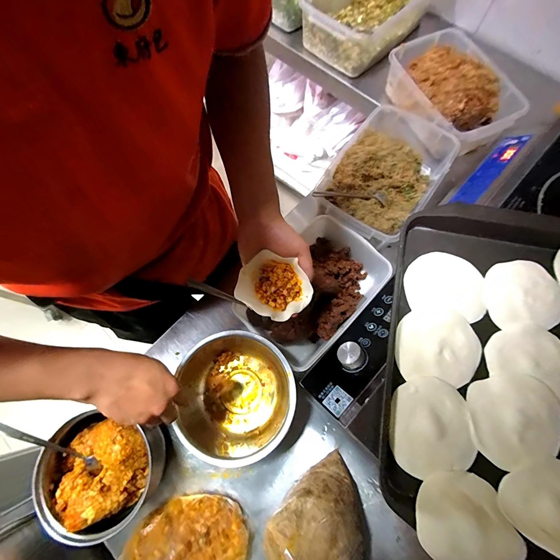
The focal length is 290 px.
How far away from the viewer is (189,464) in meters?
0.540

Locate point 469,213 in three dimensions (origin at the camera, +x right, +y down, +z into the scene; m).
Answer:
(0.279, -0.098, 0.431)

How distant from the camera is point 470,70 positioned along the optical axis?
0.652m

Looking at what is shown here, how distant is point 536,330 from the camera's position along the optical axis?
1.307 ft

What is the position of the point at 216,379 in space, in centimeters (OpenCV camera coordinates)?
(-12.7, 19.8, 58.4)

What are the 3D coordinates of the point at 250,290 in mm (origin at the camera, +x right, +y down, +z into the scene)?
(-43, 15, 421)

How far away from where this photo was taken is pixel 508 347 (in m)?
0.392

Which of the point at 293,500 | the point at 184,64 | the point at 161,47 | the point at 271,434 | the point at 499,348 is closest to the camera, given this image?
the point at 161,47

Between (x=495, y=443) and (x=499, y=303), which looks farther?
(x=499, y=303)

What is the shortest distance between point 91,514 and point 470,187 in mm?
944

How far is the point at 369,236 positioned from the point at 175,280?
1.227 ft

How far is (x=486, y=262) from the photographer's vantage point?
42.7cm

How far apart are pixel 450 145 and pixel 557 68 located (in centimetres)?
54.4

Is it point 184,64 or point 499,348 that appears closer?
point 184,64

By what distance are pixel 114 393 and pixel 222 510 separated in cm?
30.7

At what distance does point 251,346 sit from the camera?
23.17 inches

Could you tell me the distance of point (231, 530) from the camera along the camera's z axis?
1.575 ft

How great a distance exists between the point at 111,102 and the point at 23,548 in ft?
2.069

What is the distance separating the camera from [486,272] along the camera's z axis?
16.80 inches

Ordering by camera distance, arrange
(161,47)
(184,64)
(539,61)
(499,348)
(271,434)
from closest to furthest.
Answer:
(161,47) < (184,64) < (499,348) < (271,434) < (539,61)

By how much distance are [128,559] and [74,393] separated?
12.68 inches

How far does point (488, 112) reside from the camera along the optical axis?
705 mm

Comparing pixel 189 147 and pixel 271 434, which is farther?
pixel 271 434
